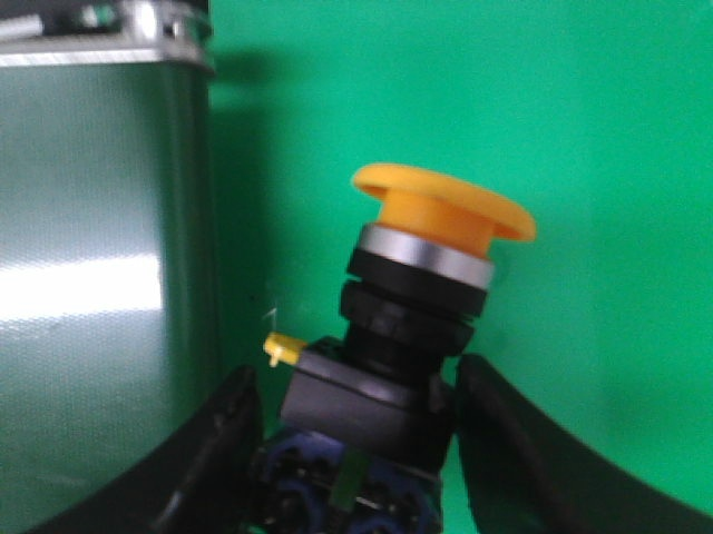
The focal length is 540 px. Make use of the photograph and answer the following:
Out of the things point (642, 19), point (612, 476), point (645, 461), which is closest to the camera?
point (612, 476)

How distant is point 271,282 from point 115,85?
0.089 metres

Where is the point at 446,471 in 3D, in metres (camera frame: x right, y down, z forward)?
(0.014, 0.037, 0.093)

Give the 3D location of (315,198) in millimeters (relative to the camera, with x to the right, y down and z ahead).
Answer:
(-17, -22, 208)

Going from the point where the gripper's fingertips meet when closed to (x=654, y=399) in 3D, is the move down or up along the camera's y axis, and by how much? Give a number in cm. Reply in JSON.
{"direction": "down", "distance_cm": 2.2}

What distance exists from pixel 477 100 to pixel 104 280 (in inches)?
5.98

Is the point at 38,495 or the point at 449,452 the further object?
the point at 38,495

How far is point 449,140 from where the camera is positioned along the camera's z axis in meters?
0.214

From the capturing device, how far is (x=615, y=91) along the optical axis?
21.8 centimetres

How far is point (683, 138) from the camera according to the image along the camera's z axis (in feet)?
0.708

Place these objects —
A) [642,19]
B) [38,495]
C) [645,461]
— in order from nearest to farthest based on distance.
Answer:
[38,495] → [645,461] → [642,19]

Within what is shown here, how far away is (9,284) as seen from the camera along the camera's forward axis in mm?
133

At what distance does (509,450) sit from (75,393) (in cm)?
10.4

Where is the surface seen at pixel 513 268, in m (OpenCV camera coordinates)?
(0.058, 0.005, 0.208)

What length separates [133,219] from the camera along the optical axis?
138mm

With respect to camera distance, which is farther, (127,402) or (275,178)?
(275,178)

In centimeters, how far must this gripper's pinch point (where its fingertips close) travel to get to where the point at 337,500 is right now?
2.3

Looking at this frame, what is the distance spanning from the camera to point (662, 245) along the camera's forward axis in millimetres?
211

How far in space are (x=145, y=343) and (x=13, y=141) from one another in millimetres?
57

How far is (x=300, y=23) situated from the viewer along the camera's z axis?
0.693ft

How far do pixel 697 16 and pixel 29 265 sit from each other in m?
0.254

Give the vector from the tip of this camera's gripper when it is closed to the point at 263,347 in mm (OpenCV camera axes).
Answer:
(-36, 2, 81)

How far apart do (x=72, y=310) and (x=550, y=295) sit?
0.160 metres

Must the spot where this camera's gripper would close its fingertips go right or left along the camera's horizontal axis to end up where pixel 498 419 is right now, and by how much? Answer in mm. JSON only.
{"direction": "right", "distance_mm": 22}

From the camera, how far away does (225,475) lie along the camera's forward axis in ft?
0.245

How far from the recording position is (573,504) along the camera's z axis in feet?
0.216
